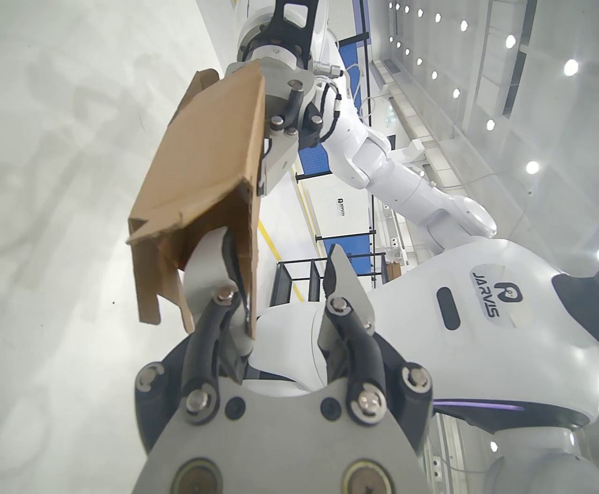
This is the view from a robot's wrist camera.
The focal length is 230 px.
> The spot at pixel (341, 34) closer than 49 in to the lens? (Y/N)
N
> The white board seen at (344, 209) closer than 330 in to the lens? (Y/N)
Y
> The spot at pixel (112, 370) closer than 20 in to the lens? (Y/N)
Y
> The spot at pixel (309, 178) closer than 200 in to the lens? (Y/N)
Y
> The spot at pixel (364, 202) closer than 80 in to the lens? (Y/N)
N
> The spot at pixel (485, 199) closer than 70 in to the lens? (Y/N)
N
